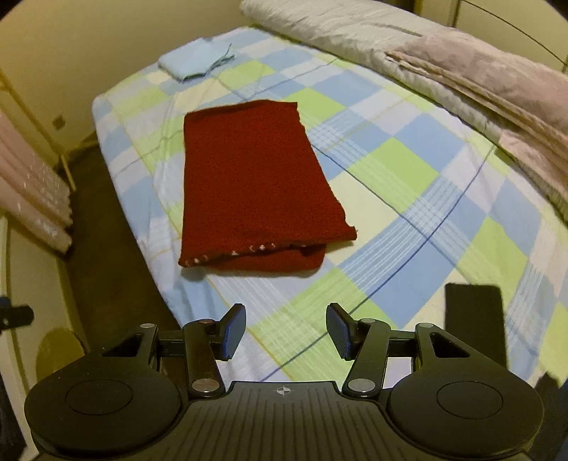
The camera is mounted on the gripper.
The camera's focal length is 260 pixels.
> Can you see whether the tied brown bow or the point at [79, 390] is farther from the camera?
not in frame
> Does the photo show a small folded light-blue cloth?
yes
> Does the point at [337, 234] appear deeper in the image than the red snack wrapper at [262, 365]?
no red snack wrapper in this image
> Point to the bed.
[408, 184]
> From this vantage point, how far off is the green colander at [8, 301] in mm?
no green colander visible
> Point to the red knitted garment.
[256, 177]
